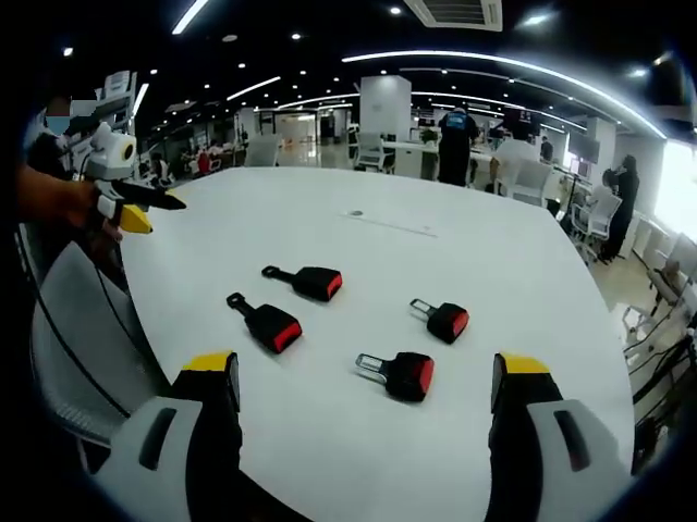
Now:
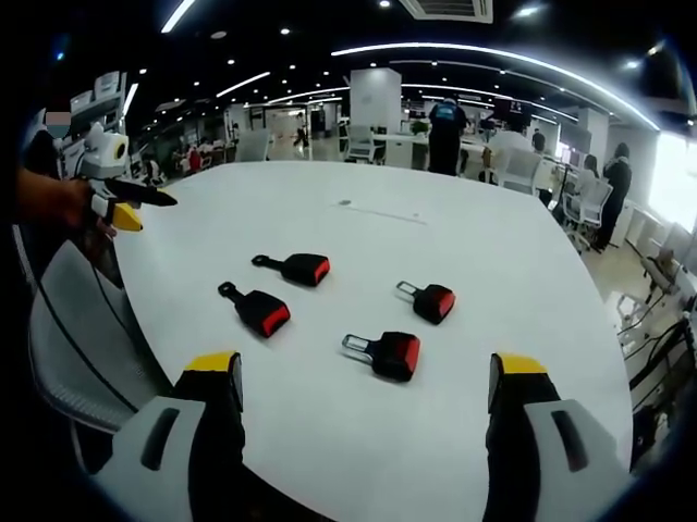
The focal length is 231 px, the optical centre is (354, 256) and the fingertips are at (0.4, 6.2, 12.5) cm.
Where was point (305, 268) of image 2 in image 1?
[317, 282]
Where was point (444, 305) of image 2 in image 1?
[458, 324]
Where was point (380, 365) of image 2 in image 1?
[394, 386]
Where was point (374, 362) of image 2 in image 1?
[387, 382]
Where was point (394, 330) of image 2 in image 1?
[408, 350]
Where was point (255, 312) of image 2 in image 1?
[266, 327]
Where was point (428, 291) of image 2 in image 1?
[442, 310]
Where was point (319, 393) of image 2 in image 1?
[331, 412]
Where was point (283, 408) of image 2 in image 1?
[294, 425]
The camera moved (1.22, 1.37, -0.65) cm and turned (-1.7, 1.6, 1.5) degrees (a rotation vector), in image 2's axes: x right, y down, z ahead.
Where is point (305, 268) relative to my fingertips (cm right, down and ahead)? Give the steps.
Same point in image 1: (317, 282)
Lens distortion: small
Corrected for the turn = (317, 282) rotated by (1.7, -1.6, -1.5) degrees = (311, 276)
Shift in y = 276 - 268 = 8 px, too small to triangulate
Depth by eye ~ 36.8 cm
Right of the camera = (x - centre x) * depth / focal length = (305 - 354) * 36.8 / 231 = -7.8 cm
Down from the camera = (y - centre y) * depth / focal length = (268 - 256) * 36.8 / 231 = 1.9 cm
From the fingertips = (right, down, depth) - fingertips = (-7.8, 1.9, 36.8) - (0.4, 6.2, 12.5) = (-8.2, -4.3, 24.3) cm
If I closed now, would that point be between the fingertips? no
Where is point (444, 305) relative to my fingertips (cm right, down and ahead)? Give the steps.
Same point in image 1: (458, 324)
Lens distortion: small
Corrected for the turn = (458, 324) rotated by (1.7, -1.6, -1.5) degrees = (451, 313)
Shift in y = 313 - 305 = 8 px, too small to triangulate
Depth by eye ~ 30.3 cm
Right of the camera ~ 12.8 cm
Down from the camera ~ 6.9 cm
From the fingertips = (right, down, depth) - fingertips = (12.8, 6.9, 30.3) - (0.4, 6.2, 12.5) = (12.4, 0.7, 17.8) cm
If I closed now, would that point be between the fingertips? no
